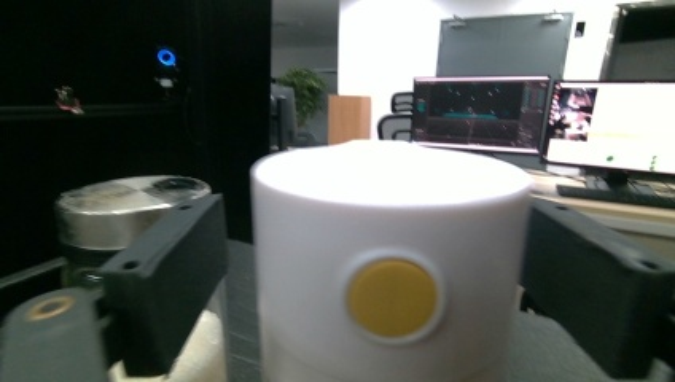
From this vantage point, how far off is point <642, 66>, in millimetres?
2252 millimetres
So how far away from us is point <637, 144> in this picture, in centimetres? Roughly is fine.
134 centimetres
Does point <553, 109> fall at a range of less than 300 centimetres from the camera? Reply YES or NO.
YES
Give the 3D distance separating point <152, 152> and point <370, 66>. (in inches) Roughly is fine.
107 inches
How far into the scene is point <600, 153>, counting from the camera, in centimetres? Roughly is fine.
141 centimetres
